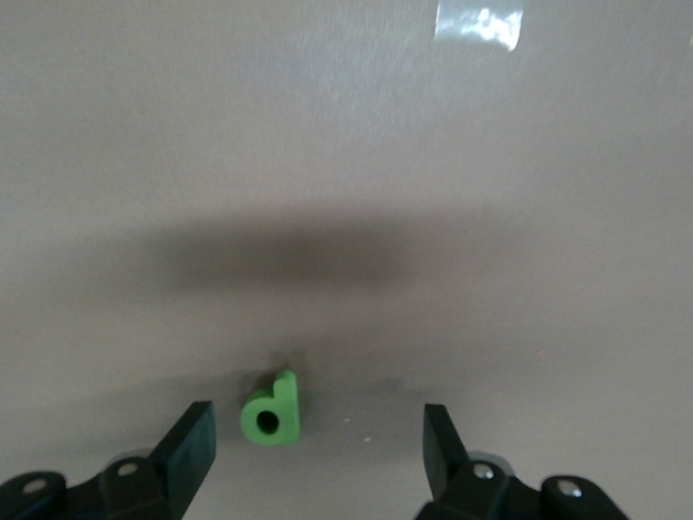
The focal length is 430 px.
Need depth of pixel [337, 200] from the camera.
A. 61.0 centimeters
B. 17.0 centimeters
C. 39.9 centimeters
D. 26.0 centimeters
B
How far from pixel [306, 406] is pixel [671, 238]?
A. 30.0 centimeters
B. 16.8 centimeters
B
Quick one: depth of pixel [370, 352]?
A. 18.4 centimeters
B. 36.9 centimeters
A
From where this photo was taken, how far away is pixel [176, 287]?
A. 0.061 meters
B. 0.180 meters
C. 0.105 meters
B
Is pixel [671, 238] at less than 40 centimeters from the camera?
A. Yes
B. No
A
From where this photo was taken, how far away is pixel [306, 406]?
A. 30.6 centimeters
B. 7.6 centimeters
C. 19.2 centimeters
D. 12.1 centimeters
C
